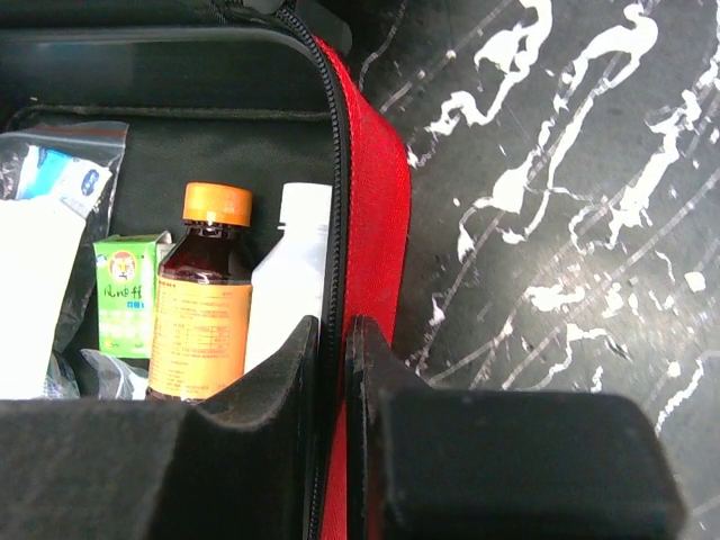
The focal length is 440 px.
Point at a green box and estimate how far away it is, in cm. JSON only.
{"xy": [128, 261], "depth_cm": 21.5}
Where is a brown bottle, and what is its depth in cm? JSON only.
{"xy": [204, 276], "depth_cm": 18.1}
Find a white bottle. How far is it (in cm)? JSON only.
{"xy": [288, 280], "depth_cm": 17.2}
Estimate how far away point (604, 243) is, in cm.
18.2
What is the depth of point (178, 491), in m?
0.03
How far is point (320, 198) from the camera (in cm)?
16.9
